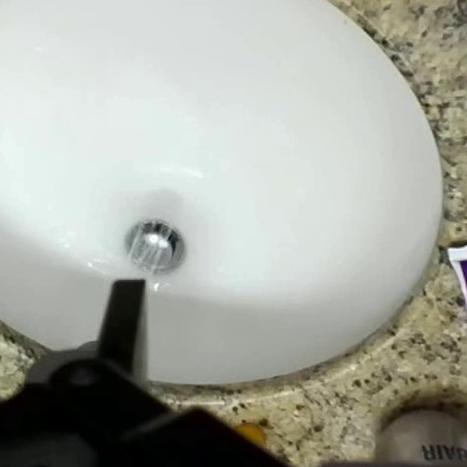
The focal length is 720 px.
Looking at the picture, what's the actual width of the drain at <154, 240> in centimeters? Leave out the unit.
4.4
